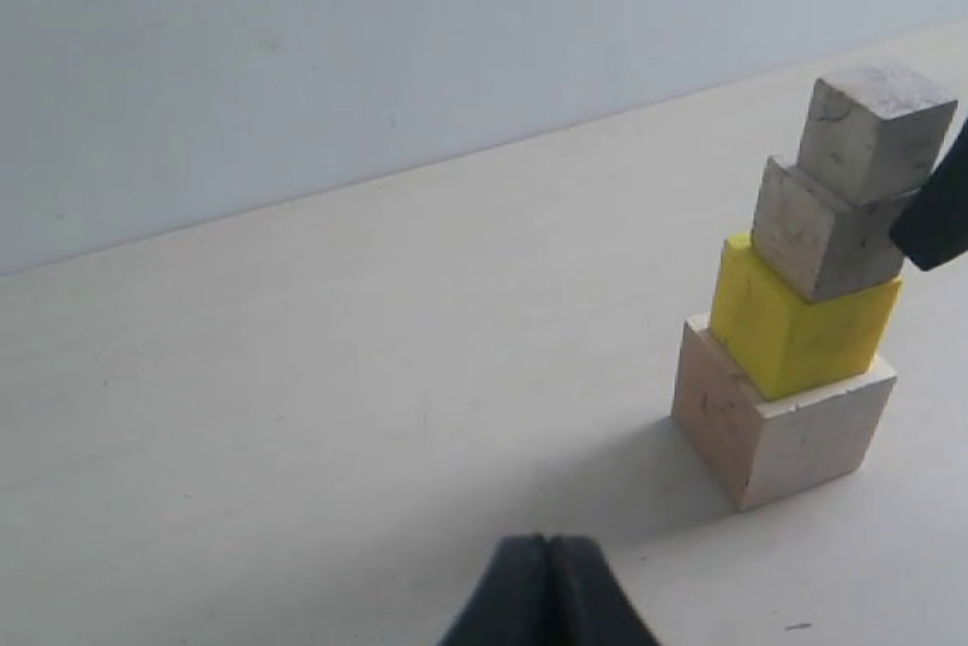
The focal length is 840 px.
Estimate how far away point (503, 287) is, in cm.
60.6
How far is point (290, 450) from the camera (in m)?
0.503
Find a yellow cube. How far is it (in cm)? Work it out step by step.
Pixel: (795, 344)
Opposite edges: (713, 303), (876, 351)
Size in the image = √((876 − 713)² + (351 − 303)²) = 170 px
Actual size ≈ 8.3 cm
Depth = focal length × actual size ÷ size in the image = 840 × 8.3 ÷ 170 = 41.0 cm
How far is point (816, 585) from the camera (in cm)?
43.8
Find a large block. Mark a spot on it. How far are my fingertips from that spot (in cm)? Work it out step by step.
Where the fingertips would meet: pixel (557, 599), depth ≈ 12.0 cm
Large block: pixel (768, 450), depth ≈ 43.3 cm
Ahead = object depth − fingertip depth = 43.3 − 12.0 = 31.3 cm
Right of the fingertips ≈ 11.2 cm
Down from the fingertips ≈ 0.8 cm
Total distance = √(ahead² + right² + down²) = √(31.3² + 11.2² + 0.8²) = 33.3 cm
